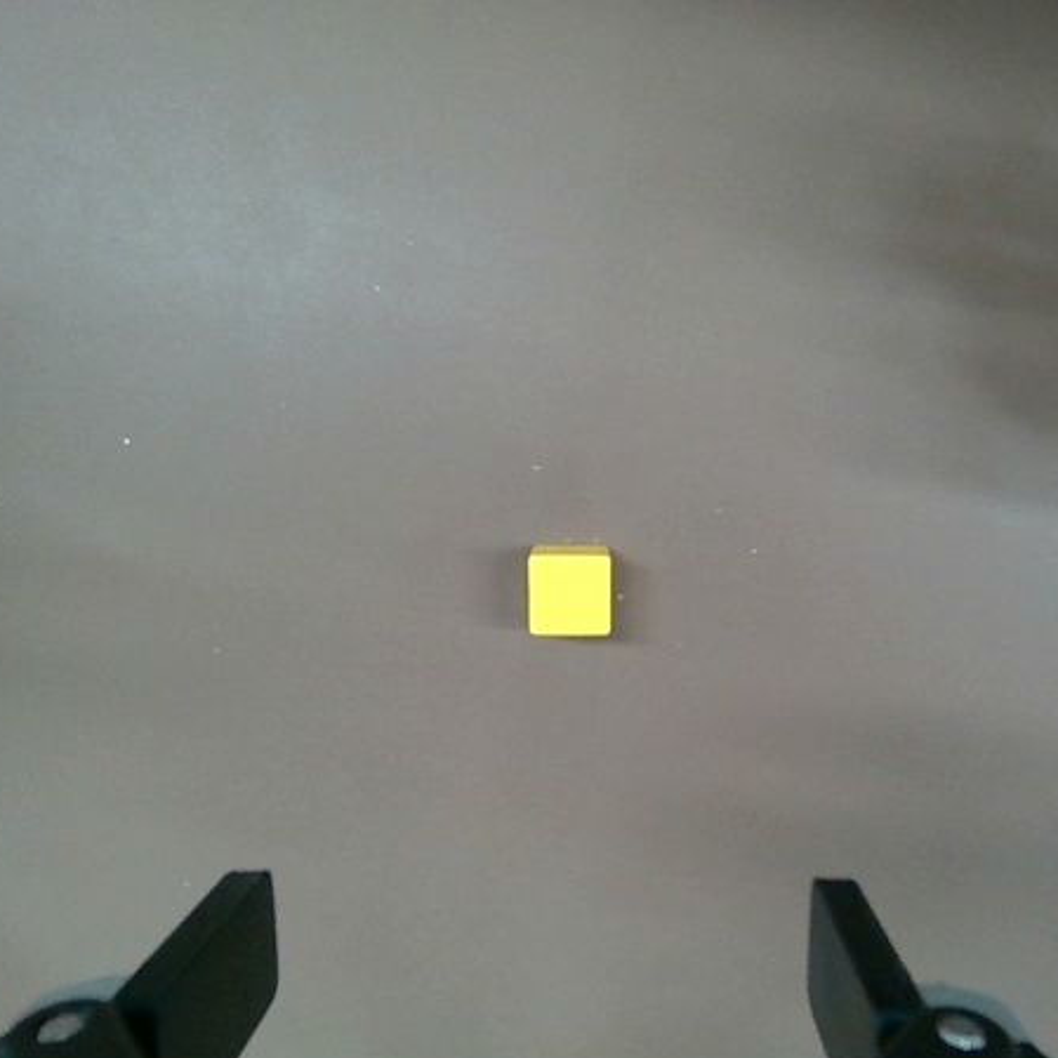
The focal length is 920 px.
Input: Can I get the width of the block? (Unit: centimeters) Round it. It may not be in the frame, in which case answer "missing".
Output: Around 5 cm
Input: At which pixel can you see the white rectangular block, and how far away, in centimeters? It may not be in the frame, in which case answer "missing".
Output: missing
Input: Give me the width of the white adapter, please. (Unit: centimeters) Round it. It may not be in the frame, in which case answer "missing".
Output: missing
